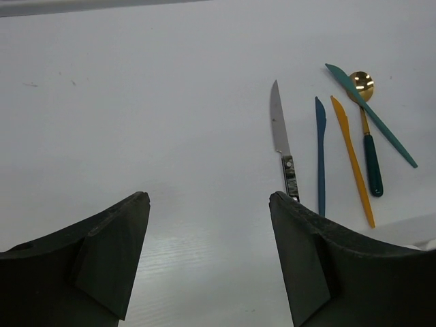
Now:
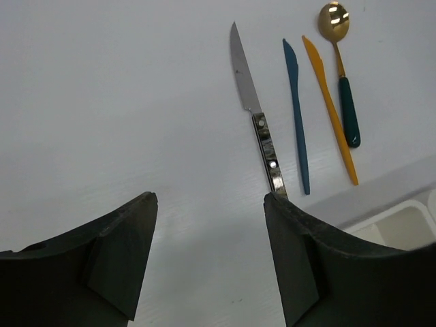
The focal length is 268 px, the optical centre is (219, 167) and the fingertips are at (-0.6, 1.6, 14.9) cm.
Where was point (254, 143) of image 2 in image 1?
[280, 181]
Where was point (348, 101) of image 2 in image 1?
[372, 156]
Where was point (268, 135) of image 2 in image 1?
[294, 175]
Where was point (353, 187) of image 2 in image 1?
[369, 228]
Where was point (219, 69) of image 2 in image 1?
[259, 116]
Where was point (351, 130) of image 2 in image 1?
[374, 181]
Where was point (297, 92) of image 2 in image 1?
[322, 142]
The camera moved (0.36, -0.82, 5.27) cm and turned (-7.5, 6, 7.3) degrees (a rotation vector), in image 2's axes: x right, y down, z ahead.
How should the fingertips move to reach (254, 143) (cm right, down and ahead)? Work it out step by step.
Match in image 1: (280, 181)
Lens distortion: small
With the camera's turn undone = (280, 181) rotated by (7.5, -6, -7.3) degrees = (250, 140)
Parallax in x = 250 − 254 = -4 px, too small to triangulate
Estimated depth ≈ 27.8 cm
Right of the camera = (x − centre x) × depth ÷ focal length = (254 − 219) × 27.8 ÷ 268 = 3.6 cm
Down from the camera = (y − centre y) × depth ÷ focal length = (143 − 167) × 27.8 ÷ 268 = -2.5 cm
From the fingertips = (right, down, depth) − fingertips = (3.6, -2.5, 27.8) − (-0.6, 1.6, 14.9) = (4.2, -4.1, 12.9) cm
If I closed now, would that point be between the fingertips? no
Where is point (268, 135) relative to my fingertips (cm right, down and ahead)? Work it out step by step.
Match in image 1: (294, 175)
Lens distortion: small
With the camera's turn undone = (294, 175) rotated by (7.5, -6, -7.3) degrees = (263, 132)
Parallax in x = 263 − 268 = -5 px, too small to triangulate
Estimated depth ≈ 27.6 cm
Right of the camera = (x − centre x) × depth ÷ focal length = (268 − 219) × 27.6 ÷ 268 = 5.0 cm
Down from the camera = (y − centre y) × depth ÷ focal length = (135 − 167) × 27.6 ÷ 268 = -3.3 cm
From the fingertips = (right, down, depth) − fingertips = (5.0, -3.3, 27.6) − (-0.6, 1.6, 14.9) = (5.6, -4.9, 12.7) cm
If I closed now, would that point be between the fingertips? no
